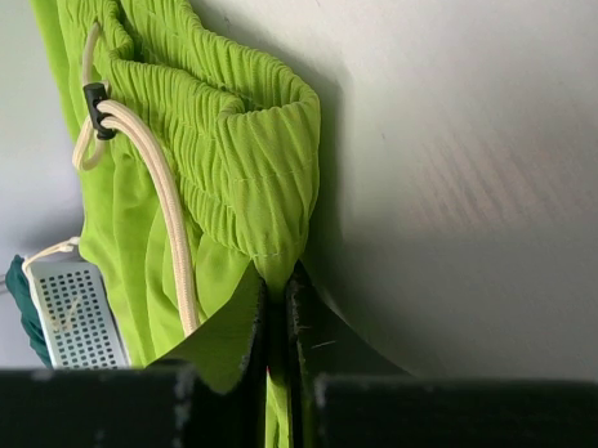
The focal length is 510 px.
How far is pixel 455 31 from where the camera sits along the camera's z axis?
0.279 feet

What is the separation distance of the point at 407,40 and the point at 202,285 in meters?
0.116

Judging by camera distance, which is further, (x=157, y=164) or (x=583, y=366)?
(x=157, y=164)

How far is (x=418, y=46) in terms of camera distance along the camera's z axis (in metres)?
0.093

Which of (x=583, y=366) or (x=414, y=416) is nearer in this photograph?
(x=414, y=416)

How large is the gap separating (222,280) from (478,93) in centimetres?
10.9

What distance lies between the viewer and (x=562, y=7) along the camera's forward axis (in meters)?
0.069

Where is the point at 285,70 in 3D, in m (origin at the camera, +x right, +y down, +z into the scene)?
(-0.004, -0.041, 0.135)

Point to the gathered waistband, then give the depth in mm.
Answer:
(249, 165), 129 mm

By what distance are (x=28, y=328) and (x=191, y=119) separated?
2.516ft

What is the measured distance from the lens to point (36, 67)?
0.480 m

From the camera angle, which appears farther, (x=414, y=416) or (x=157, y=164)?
(x=157, y=164)

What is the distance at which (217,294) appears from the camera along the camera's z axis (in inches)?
6.76

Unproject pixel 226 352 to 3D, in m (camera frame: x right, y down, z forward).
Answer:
(-0.012, 0.022, 0.084)

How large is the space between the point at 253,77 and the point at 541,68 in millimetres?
89

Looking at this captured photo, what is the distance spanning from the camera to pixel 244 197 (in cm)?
13.2

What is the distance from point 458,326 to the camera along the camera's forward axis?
0.340 ft

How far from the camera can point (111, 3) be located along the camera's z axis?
23.4cm
